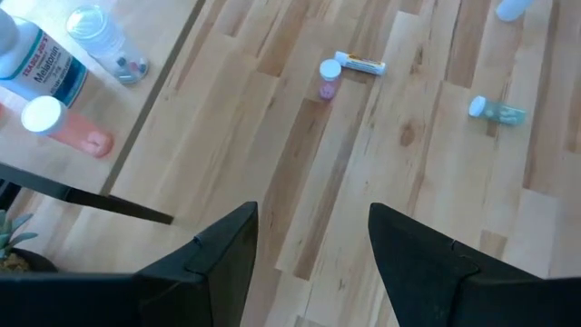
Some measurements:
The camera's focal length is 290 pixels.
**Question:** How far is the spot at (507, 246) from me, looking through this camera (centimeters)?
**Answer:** It's roughly 36 cm from the lens.

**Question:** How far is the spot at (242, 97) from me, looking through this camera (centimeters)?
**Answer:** It's roughly 42 cm from the lens.

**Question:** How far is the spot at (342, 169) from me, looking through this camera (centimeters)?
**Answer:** It's roughly 39 cm from the lens.

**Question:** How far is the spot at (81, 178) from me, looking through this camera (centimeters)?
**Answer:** It's roughly 24 cm from the lens.

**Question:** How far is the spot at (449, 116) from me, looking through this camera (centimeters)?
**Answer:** It's roughly 41 cm from the lens.

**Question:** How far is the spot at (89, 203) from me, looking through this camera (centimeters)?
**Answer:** It's roughly 23 cm from the lens.

